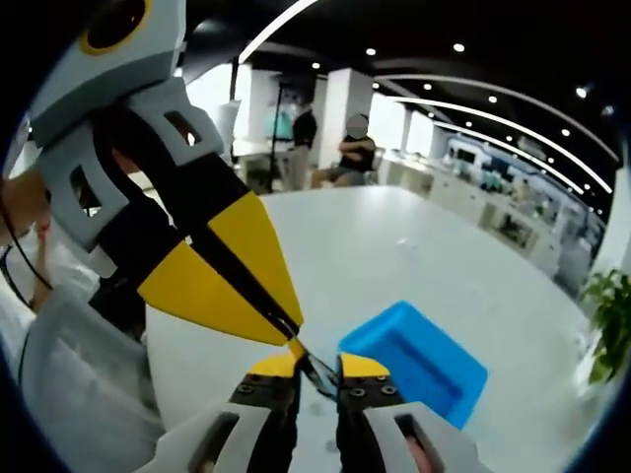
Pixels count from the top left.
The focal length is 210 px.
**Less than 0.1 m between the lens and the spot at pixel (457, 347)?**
no

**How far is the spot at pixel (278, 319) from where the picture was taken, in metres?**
0.07 m

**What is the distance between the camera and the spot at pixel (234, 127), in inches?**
23 in

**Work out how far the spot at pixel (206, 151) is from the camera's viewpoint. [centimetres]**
7 cm

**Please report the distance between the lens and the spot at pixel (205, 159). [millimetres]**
65 mm

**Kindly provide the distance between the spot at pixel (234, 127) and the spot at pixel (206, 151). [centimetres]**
69 cm

